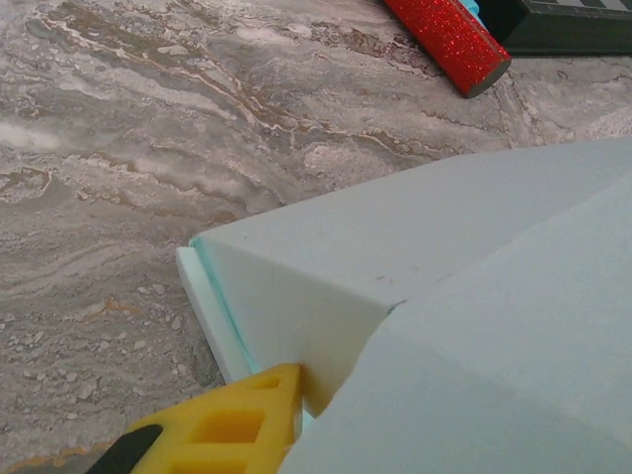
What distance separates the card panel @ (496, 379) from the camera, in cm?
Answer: 4.6
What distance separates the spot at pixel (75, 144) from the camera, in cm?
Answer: 18.6
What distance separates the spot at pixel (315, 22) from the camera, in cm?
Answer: 28.8
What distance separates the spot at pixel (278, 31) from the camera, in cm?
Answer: 27.0
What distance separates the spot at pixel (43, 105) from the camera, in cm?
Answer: 18.9
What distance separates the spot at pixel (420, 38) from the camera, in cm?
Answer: 30.4
